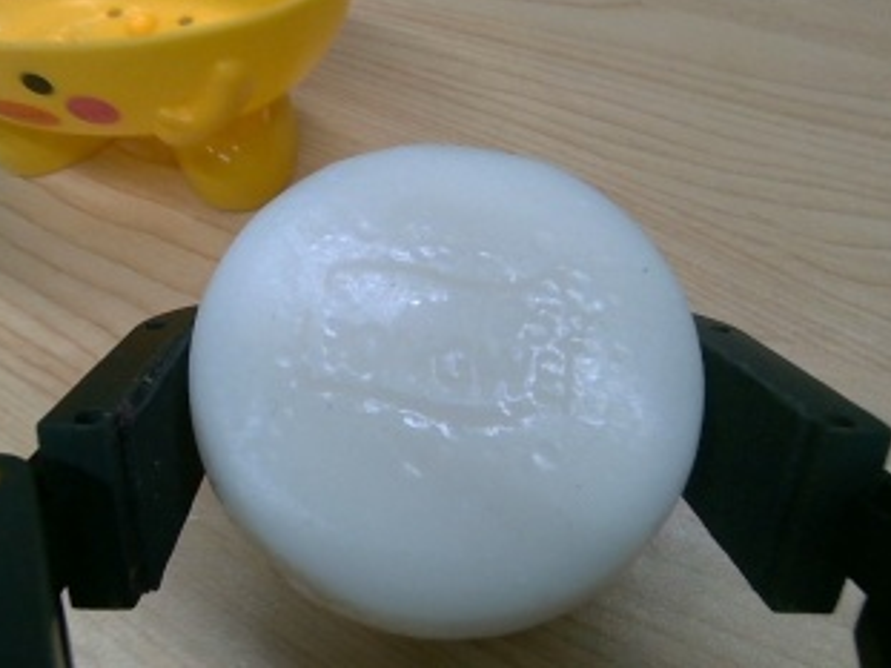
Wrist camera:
> i need the depth for the smooth white egg-shaped ball seen at (448,368)
a: 10.9 cm
b: 4.6 cm
c: 16.8 cm
d: 7.1 cm
d
> i need the depth for the shallow glossy yellow plastic bowl seen at (90,61)
a: 22.2 cm
b: 44.8 cm
c: 90.4 cm
d: 11.0 cm
d
> For a two-finger grasp, how wide is the smooth white egg-shaped ball seen at (448,368)?
a: 11.7 cm
b: 22.6 cm
c: 3.1 cm
d: 6.0 cm
d
